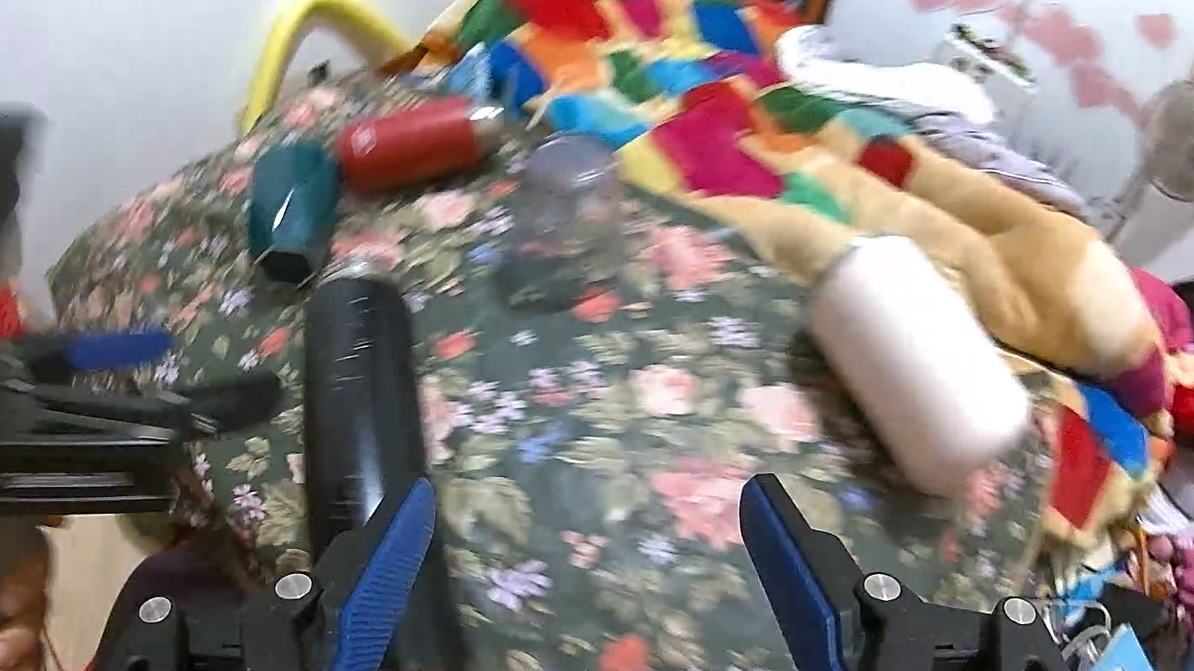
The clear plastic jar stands 84 mm high.
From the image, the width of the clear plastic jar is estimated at 63 mm.
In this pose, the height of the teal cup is 68 mm.
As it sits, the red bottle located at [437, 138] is 54 mm tall.
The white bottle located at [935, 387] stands 84 mm high.
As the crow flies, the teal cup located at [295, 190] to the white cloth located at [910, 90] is 926 mm.
